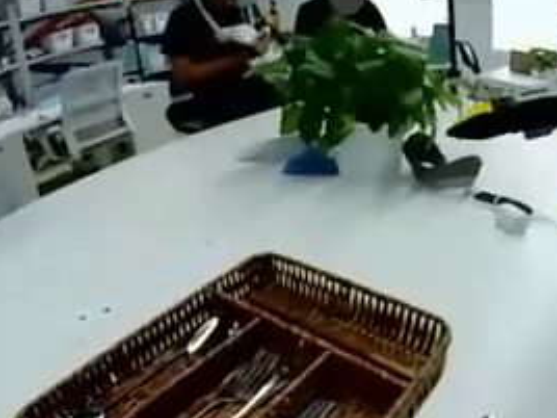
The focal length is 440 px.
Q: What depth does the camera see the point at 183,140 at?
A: Around 131.5cm
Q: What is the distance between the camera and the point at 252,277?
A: Around 52.4cm
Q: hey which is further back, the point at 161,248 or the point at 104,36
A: The point at 104,36
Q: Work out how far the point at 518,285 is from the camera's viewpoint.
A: Around 52.9cm
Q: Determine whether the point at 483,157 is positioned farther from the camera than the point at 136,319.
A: Yes
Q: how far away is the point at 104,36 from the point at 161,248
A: Around 345.2cm
